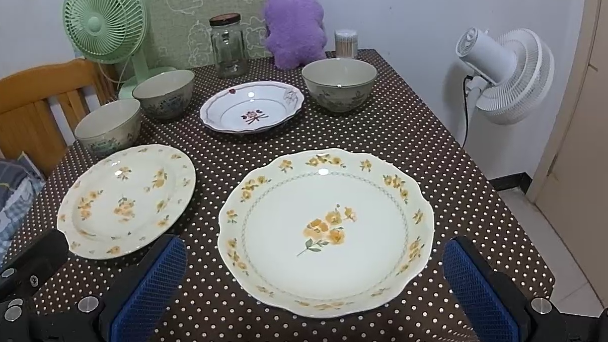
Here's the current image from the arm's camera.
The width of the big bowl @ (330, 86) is 10.2 cm.
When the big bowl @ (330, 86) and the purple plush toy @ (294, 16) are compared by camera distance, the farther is the purple plush toy.
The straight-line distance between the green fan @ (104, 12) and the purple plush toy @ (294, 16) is 40.9 cm.
